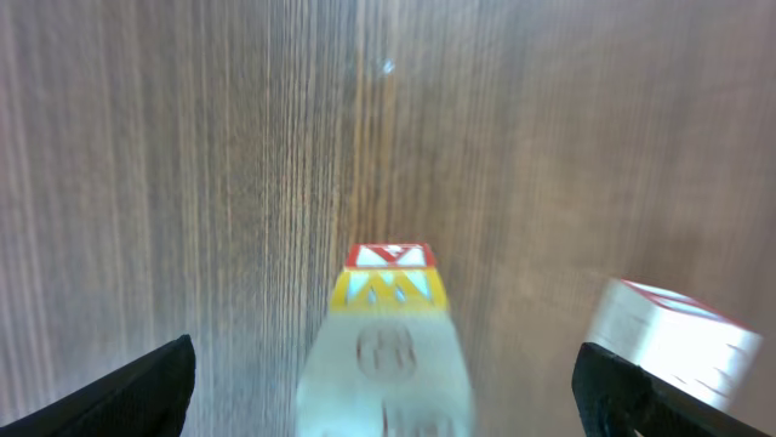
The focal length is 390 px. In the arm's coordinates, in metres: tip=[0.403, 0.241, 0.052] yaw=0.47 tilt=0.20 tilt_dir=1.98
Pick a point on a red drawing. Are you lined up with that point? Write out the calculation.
Red drawing: at (370, 255)
Going straight down, the gripper lands at: (382, 268)
Offset right in the picture ≈ -0.004 m
Offset up in the picture ≈ 0.013 m
Picture right, in the arm's axes = (cos(yaw), sin(yaw)) = (cos(0.47), sin(0.47)) = (0.892, 0.453)
Picture up, in the arm's axes = (-sin(yaw), cos(yaw)) = (-0.453, 0.892)
Move = offset right × picture right + offset up × picture up = -0.004 × (0.892, 0.453) + 0.013 × (-0.453, 0.892) = (-0.009, 0.010) m
New position = tip + move = (0.403, 0.241) + (-0.009, 0.010) = (0.394, 0.251) m
Distance to move = √((-0.009)² + 0.010²) = 0.013 m
Lined up (within 0.02 m)? 0.013 < 0.02, so yes
